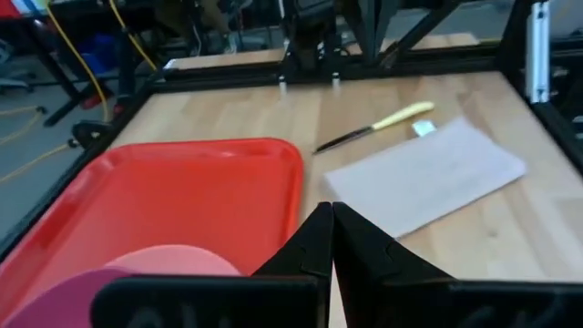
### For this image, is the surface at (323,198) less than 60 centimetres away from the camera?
Yes

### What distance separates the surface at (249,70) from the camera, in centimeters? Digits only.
65.9

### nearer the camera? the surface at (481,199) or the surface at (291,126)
surface at (481,199)

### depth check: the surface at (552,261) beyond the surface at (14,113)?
No

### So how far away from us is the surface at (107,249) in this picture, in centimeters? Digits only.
38.0

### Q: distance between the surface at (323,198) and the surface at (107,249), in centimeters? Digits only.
28.9

